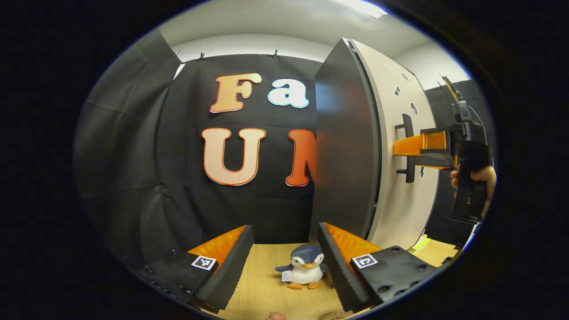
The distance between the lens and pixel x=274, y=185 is 0.635 metres.
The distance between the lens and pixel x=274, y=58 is 0.681 metres.
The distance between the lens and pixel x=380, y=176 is 0.226 metres.
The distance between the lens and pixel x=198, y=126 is 0.606 metres.
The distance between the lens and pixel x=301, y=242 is 0.650 metres.
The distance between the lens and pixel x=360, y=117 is 0.274 metres.
